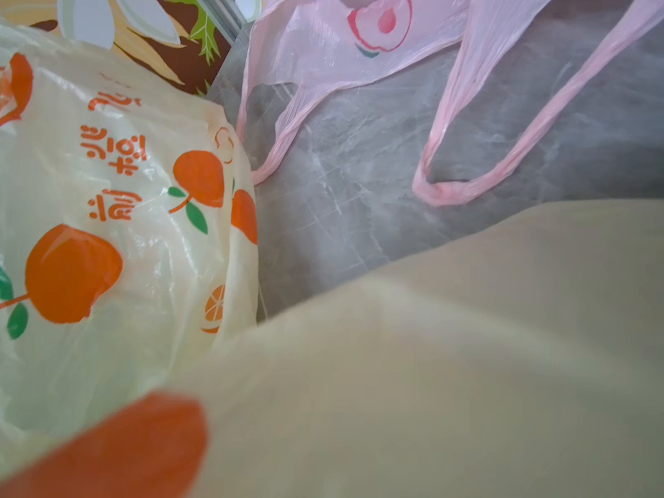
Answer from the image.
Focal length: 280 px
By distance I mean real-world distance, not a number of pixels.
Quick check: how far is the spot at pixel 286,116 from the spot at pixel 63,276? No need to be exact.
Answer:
About 23 cm.
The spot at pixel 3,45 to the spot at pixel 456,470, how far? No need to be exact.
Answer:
About 31 cm.
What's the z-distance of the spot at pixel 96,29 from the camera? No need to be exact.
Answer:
About 37 cm.
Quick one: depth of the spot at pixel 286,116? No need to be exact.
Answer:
About 30 cm.
